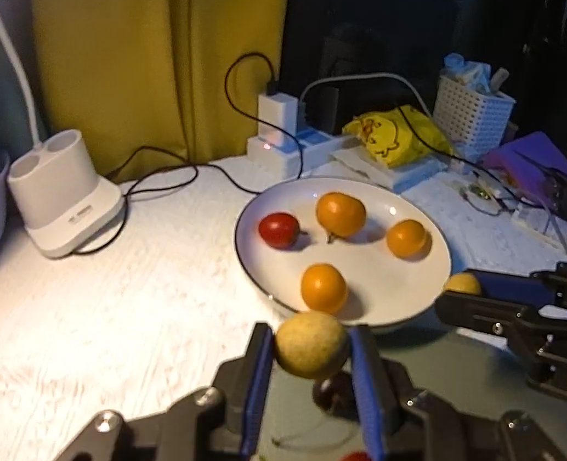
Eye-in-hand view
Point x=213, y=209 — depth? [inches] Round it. 13in
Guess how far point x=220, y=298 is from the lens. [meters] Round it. 0.24m
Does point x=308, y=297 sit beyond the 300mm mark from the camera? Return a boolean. false
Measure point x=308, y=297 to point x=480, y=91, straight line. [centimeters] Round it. 41cm
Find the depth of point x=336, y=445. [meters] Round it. 0.16m
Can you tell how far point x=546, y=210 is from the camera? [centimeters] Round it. 33cm
